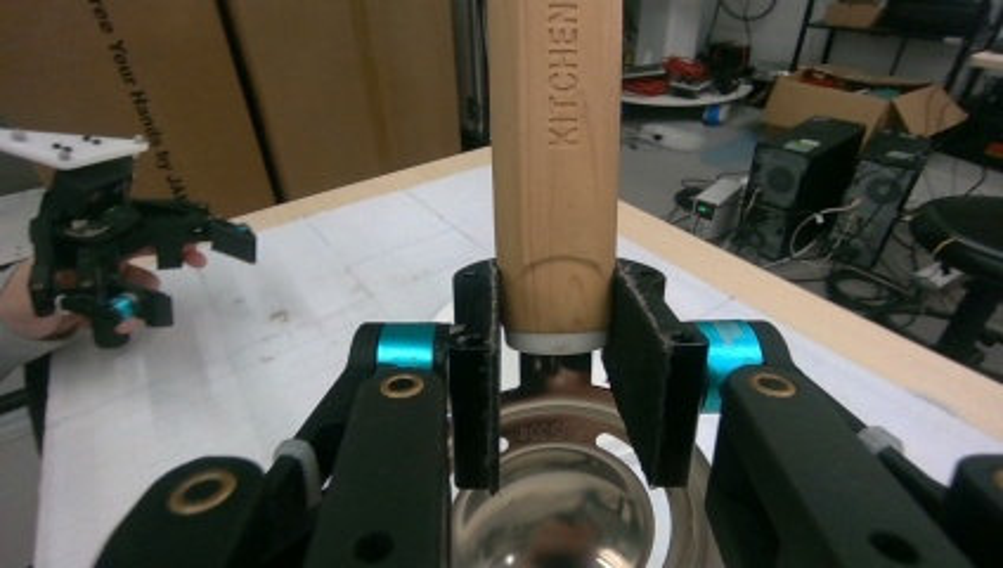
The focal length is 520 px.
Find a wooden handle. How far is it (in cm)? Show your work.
Location: (557, 152)
Edge pixels: (493, 177), (618, 177)
Apparent size = 618 - 493 = 125 px
True size ≈ 2.4 cm
Depth = focal length * true size / apparent size = 520 * 2.4 / 125 = 10.0 cm
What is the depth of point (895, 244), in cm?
168.0
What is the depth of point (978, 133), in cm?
222.1
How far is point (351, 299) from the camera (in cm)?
47.2
